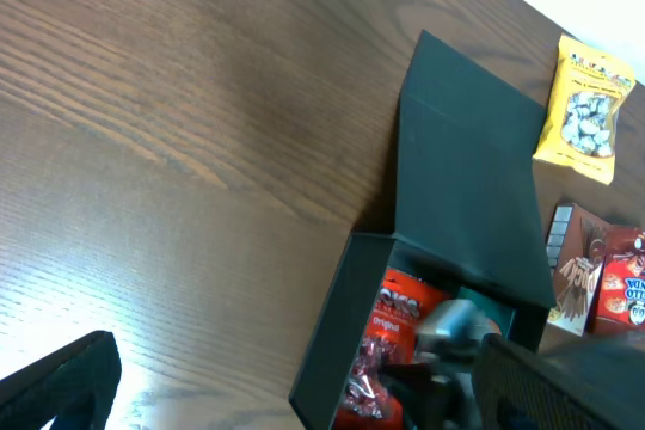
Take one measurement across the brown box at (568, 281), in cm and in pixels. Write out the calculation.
Real span ≈ 14.9 cm
Edge pixels: (560, 327), (583, 209)
Apparent span = √((583 − 560)² + (327 − 209)²) = 120 px
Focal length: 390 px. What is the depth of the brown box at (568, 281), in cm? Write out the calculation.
Distance from the camera = focal length × real span / apparent span = 390 × 14.9 / 120 = 48.4 cm
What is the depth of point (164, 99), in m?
0.347
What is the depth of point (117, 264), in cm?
33.6
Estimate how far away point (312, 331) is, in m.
0.392
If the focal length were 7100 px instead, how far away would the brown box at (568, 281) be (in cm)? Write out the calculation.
Distance from the camera = focal length × real span / apparent span = 7100 × 14.9 / 120 = 881.6 cm
